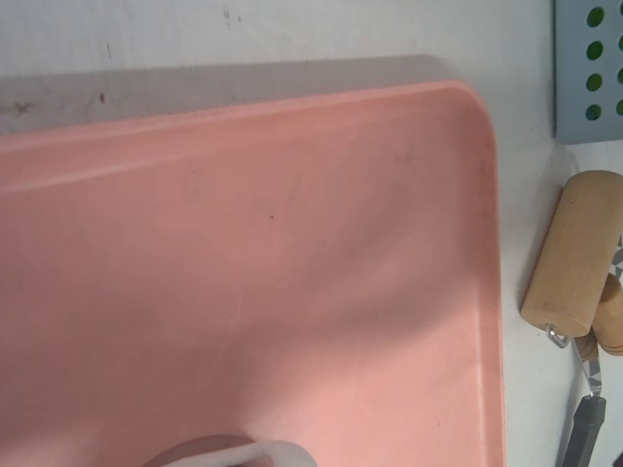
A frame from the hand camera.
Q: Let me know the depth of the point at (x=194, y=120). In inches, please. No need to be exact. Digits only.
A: 5
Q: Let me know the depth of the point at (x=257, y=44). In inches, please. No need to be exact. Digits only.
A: 6
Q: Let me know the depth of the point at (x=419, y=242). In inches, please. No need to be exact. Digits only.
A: 8
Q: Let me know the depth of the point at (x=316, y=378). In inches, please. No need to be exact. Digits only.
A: 6
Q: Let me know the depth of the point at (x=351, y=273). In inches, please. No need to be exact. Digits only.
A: 7
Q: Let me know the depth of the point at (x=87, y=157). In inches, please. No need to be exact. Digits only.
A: 4
